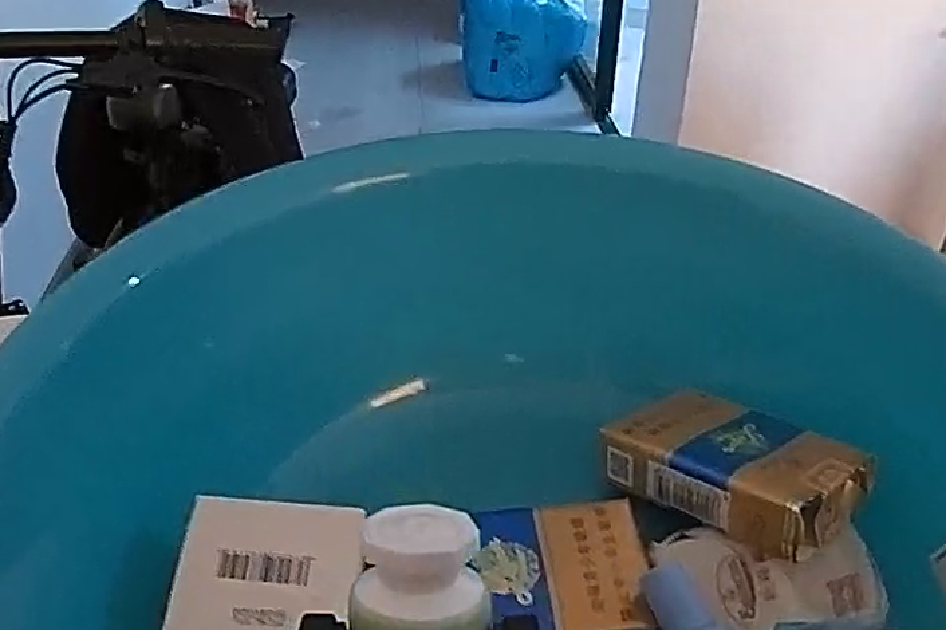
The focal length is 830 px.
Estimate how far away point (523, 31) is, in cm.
231.8
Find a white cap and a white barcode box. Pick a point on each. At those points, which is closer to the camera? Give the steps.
White cap: pixel (421, 547), depth ≈ 11.5 cm
White barcode box: pixel (257, 564), depth ≈ 22.2 cm
Comparison: 11.5 < 22.2
Answer: white cap
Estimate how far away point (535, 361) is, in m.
0.304
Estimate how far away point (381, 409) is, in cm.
29.4
